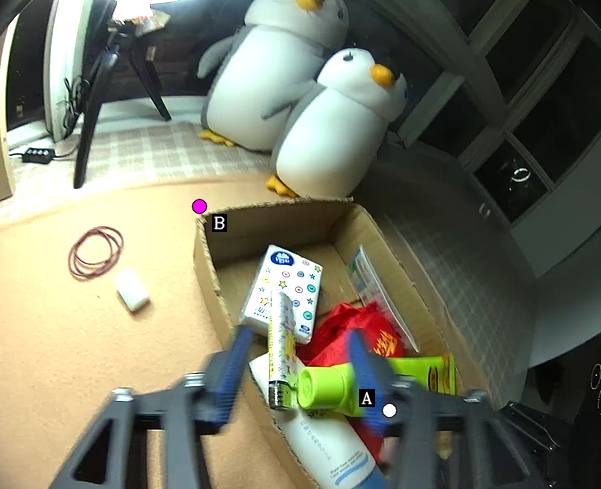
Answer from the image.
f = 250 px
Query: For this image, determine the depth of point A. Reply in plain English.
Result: 0.064 meters.
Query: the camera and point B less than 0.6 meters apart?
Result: Yes.
